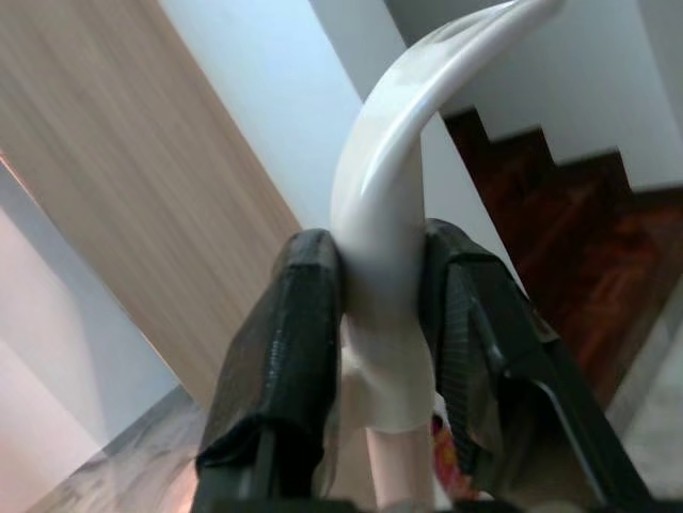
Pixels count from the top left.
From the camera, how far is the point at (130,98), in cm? approximately 95.9 cm
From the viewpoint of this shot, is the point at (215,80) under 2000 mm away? yes
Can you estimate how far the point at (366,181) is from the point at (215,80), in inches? approximately 42.8 in
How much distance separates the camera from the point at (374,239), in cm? approximately 8.1 cm
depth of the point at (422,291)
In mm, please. approximately 89 mm
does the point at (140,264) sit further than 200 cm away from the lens no
